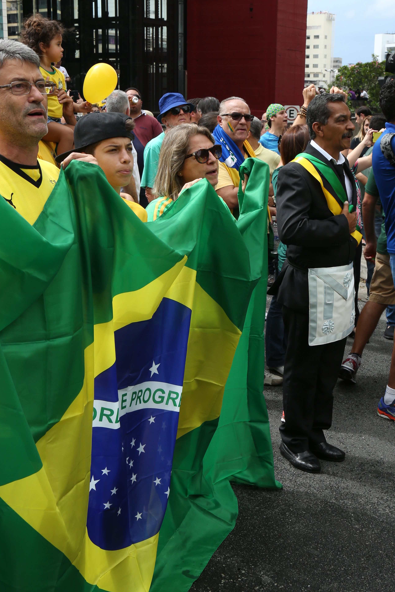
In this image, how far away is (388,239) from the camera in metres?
4.46

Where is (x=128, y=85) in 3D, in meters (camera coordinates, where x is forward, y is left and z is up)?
(21.15, 2.15, 6.57)

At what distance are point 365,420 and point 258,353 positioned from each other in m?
1.56

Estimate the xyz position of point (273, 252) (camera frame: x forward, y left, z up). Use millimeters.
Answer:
(5413, -613, 349)

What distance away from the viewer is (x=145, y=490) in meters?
2.75

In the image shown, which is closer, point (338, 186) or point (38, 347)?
point (38, 347)

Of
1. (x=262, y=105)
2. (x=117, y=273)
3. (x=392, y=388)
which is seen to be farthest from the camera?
(x=262, y=105)

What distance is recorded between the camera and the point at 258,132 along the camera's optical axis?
23.2 feet

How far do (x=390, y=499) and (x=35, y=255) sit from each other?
2.47m

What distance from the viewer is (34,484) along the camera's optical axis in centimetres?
208

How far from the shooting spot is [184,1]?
2230 cm

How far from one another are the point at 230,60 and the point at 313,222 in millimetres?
19518

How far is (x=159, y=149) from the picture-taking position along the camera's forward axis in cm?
497

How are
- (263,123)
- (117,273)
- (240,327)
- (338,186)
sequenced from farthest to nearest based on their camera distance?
(263,123) > (338,186) > (240,327) > (117,273)

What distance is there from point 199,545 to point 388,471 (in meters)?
1.43

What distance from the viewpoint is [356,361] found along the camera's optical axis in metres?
5.34

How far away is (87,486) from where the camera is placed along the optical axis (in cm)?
241

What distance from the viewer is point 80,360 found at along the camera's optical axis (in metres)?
2.35

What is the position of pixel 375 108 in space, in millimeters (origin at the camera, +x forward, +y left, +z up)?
(50614, -13436, 14153)

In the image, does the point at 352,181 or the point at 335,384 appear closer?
the point at 352,181

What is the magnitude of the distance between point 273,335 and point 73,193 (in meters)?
3.21

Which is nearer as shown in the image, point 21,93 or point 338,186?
point 21,93

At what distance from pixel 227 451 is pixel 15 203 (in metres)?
1.70
